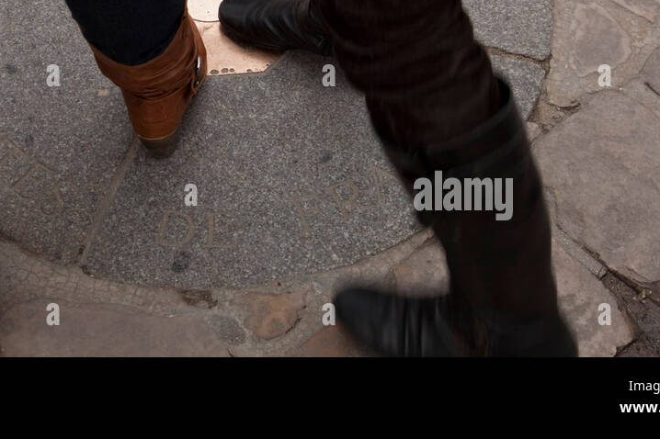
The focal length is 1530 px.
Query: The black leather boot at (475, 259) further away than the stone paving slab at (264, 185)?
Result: No
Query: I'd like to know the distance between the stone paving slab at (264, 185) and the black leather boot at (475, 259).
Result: 0.47 meters
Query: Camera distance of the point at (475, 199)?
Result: 1.52 meters
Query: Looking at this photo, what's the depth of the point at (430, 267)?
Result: 1.90 meters
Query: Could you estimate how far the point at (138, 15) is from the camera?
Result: 1.86 meters
